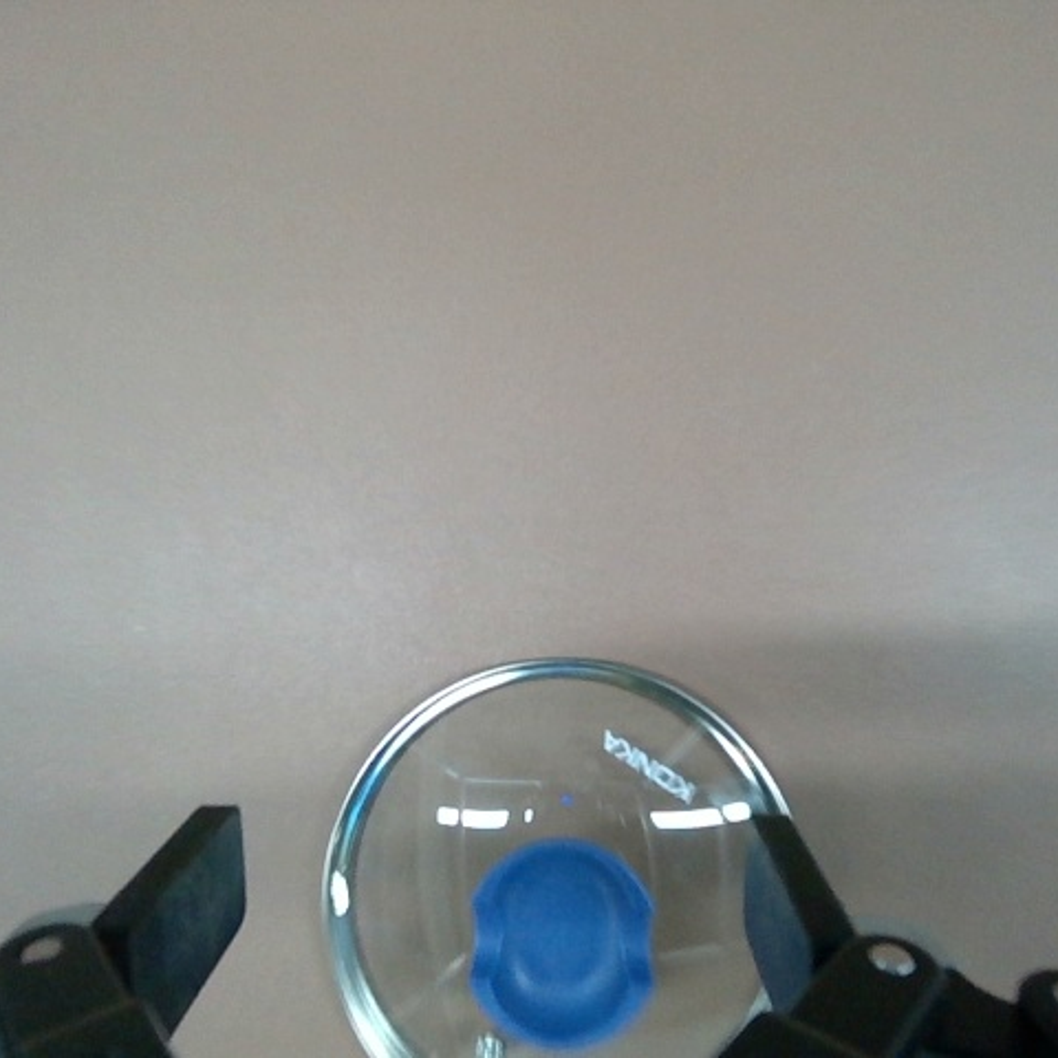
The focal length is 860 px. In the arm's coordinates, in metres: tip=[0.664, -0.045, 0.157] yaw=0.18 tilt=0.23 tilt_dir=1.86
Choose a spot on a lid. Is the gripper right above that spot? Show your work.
Lid: at (538, 865)
Spot straight below the gripper: (534, 765)
Gap right in the picture ≈ 0.004 m
Gap up in the picture ≈ -0.023 m
Picture right, in the arm's axes = (cos(yaw), sin(yaw)) = (cos(0.18), sin(0.18)) = (0.984, 0.179)
Picture up, in the arm's axes = (-sin(yaw), cos(yaw)) = (-0.179, 0.984)
Move = gap right · picture right + gap up · picture up = 0.004 · (0.984, 0.179) + (-0.023) · (-0.179, 0.984) = (0.008, -0.022) m
Target = tip + move = (0.664, -0.045) + (0.008, -0.022) = (0.672, -0.067) m
Distance to move = √(0.008² + (-0.022)²) = 0.023 m
Lined up (within 0.02 m)? 0.023 ≥ 0.02, so no
